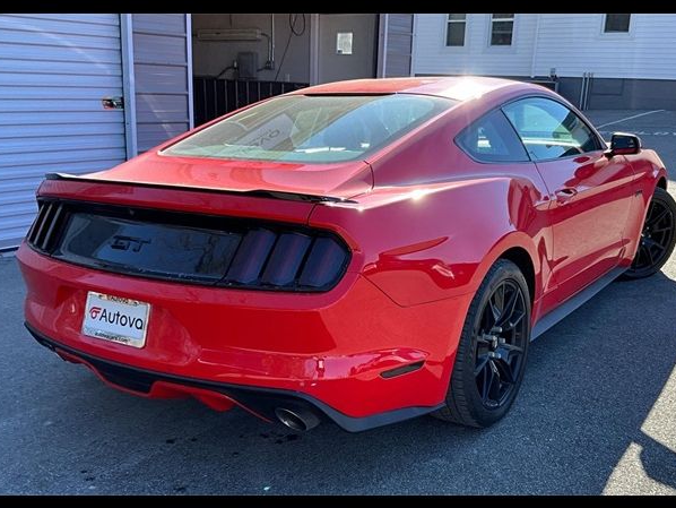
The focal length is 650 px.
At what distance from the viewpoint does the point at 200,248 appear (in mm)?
2327

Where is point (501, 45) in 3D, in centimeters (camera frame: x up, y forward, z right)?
(667, 2089, 524)

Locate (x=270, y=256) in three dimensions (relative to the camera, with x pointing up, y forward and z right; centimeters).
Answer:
(-1, 223, -23)

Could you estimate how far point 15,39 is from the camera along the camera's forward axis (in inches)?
227

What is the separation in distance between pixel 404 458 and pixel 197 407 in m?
1.05

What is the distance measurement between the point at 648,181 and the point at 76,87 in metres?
5.18

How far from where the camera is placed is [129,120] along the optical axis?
6900mm

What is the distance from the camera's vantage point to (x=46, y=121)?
6157mm

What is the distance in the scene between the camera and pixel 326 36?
1230 cm

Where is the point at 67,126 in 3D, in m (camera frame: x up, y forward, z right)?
(1.23, 6.34, -2.61)

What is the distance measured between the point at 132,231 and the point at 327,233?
79 centimetres

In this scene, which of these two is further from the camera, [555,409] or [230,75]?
[230,75]

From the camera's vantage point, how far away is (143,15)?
715cm

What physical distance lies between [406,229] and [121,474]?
148cm

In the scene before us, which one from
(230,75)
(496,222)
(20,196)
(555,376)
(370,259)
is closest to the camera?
(370,259)

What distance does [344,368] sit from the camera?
7.27 feet

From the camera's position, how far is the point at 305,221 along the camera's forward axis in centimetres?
217

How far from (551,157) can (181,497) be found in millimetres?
2484

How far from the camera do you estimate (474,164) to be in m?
2.90

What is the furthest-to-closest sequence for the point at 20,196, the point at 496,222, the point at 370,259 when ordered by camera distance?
the point at 20,196, the point at 496,222, the point at 370,259

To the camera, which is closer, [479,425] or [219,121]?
[479,425]

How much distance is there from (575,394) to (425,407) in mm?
1152
